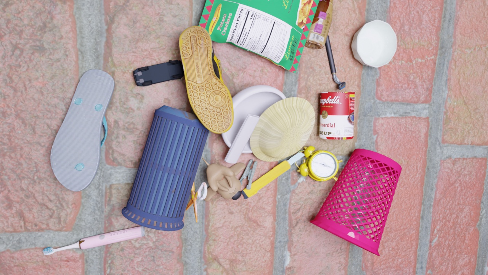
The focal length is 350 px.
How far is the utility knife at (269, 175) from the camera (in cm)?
89.6
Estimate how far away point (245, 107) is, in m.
0.800
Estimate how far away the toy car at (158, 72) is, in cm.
79.7
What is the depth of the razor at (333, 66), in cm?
91.2
